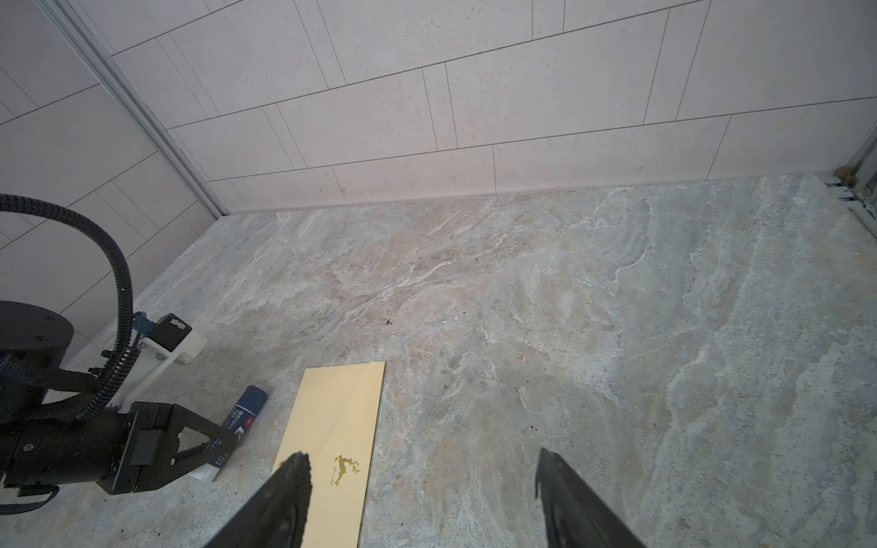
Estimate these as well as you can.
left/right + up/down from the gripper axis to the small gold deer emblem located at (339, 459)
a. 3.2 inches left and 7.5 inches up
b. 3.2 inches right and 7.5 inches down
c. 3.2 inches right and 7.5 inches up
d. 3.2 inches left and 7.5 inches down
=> d.
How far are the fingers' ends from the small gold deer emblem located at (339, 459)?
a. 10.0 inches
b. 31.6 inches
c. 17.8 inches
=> a.
